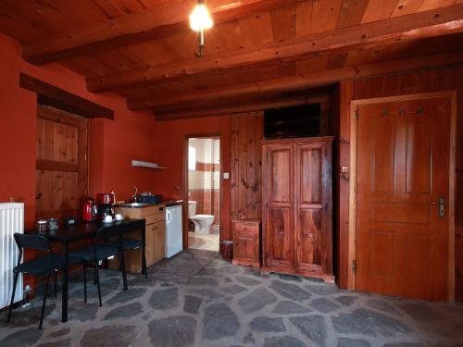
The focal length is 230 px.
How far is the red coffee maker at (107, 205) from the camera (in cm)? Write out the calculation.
Edge pixels: (102, 192), (102, 219)
True size ≈ 35.9 cm
Size in the image = 219 − 192 = 27 px
Depth = focal length × true size / size in the image = 230 × 35.9 / 27 = 305.8 cm
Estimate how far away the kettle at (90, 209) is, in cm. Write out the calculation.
Edge pixels: (90, 198), (89, 221)
True size ≈ 30.4 cm
Size in the image = √((90 − 89)² + (221 − 198)²) = 23 px
Depth = focal length × true size / size in the image = 230 × 30.4 / 23 = 304.0 cm
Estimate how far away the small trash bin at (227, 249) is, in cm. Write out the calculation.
Edge pixels: (226, 239), (226, 260)
True size ≈ 33.1 cm
Size in the image = 260 − 239 = 21 px
Depth = focal length × true size / size in the image = 230 × 33.1 / 21 = 362.5 cm
